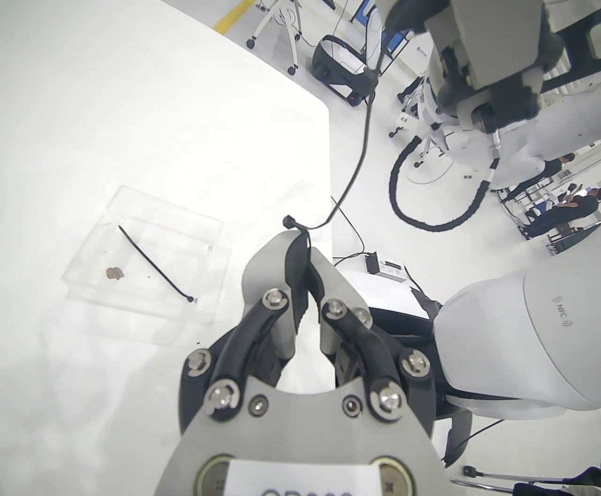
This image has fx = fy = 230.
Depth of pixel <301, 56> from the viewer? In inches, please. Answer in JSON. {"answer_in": 90.5}
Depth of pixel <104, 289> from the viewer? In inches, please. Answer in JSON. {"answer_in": 7.3}
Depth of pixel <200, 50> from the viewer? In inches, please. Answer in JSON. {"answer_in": 16.1}
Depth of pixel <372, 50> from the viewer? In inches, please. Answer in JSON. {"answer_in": 82.4}
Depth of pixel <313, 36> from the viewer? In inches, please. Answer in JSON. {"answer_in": 107.8}
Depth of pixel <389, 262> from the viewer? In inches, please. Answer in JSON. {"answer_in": 52.6}
